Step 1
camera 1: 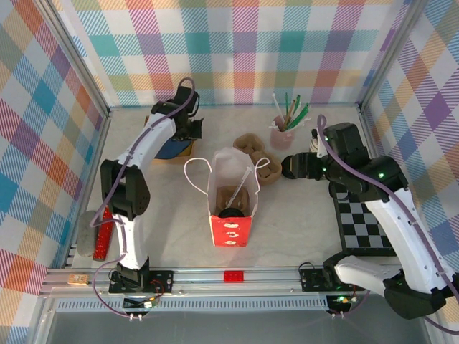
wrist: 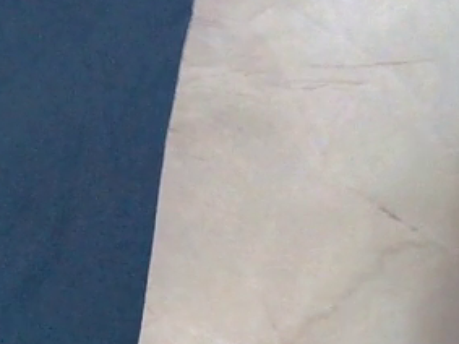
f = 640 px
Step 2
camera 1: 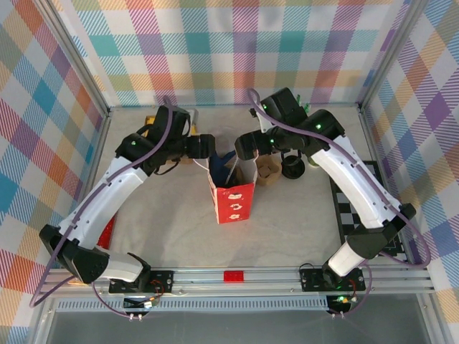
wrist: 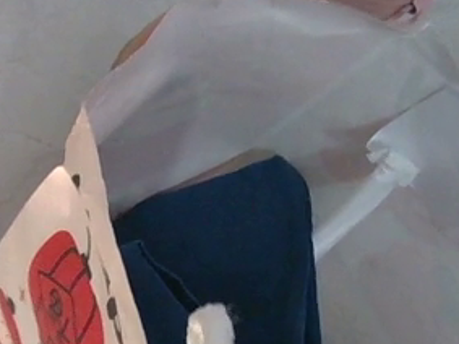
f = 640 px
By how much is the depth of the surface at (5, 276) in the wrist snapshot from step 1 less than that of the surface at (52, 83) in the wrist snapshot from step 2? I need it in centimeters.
19.6 centimetres.

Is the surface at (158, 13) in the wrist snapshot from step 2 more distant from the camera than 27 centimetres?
Yes.

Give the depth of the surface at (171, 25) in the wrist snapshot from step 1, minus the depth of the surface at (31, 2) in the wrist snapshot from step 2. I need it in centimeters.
-19.3 centimetres.

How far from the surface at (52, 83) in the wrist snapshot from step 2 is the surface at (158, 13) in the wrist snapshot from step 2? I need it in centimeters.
Approximately 10.3 centimetres.

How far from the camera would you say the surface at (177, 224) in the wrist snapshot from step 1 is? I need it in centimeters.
Approximately 24.2 centimetres.

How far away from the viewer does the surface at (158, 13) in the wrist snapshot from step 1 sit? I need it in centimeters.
Approximately 24.0 centimetres.

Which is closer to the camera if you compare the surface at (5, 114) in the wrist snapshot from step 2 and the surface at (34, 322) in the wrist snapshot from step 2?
The surface at (34, 322) in the wrist snapshot from step 2.

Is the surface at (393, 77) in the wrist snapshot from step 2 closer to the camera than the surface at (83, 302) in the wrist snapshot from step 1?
Yes.

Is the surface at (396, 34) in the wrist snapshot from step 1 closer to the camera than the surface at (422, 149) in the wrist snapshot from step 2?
No.

